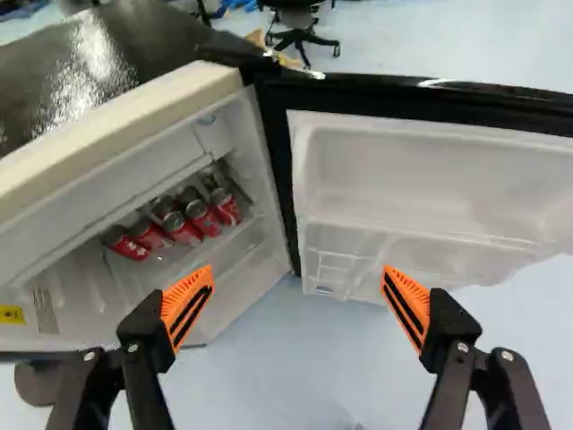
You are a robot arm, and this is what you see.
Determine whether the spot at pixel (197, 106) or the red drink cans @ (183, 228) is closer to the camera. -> The spot at pixel (197, 106).
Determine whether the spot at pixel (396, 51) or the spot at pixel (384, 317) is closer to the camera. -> The spot at pixel (384, 317).
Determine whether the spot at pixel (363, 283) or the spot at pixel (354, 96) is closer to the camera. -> The spot at pixel (354, 96).
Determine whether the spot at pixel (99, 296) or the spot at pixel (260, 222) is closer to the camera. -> The spot at pixel (99, 296).
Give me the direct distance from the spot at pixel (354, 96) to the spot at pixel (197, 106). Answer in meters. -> About 0.158 m.
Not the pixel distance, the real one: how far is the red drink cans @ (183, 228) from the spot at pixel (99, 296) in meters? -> About 0.218 m.
